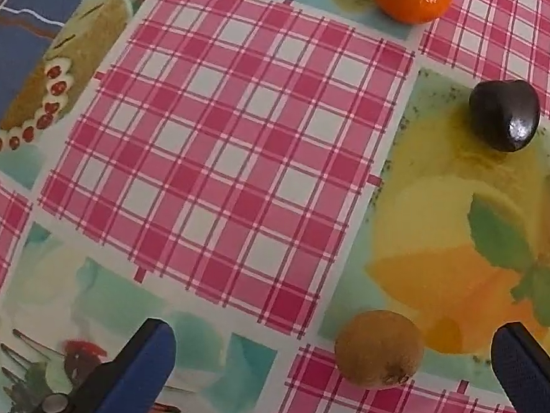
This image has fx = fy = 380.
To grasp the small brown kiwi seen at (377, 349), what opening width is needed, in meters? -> approximately 0.027 m
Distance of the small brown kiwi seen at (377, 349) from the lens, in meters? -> approximately 0.106 m
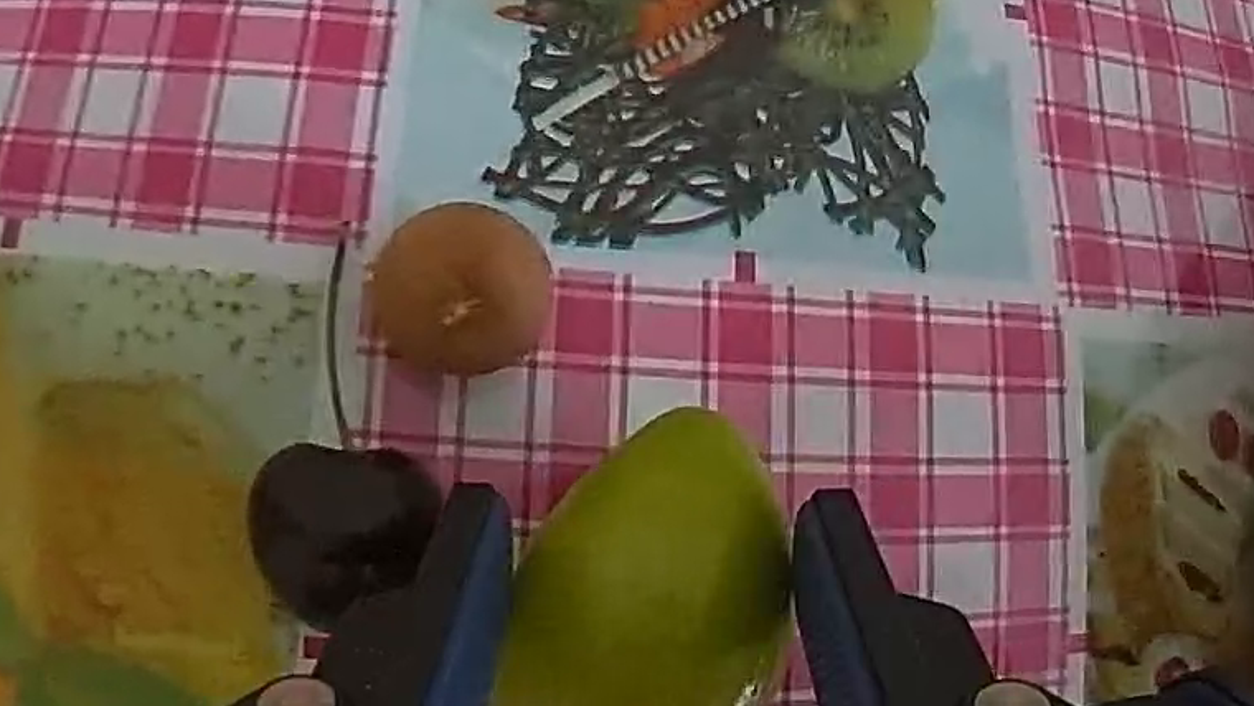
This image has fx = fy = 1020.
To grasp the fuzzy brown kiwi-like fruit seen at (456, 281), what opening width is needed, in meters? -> approximately 0.026 m
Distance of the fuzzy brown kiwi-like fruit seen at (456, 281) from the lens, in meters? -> approximately 0.139 m
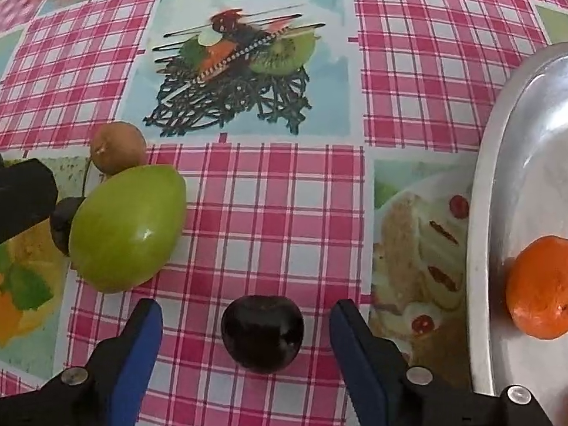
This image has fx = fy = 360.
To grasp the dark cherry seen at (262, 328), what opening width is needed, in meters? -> approximately 0.027 m
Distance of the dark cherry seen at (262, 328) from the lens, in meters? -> approximately 0.112 m
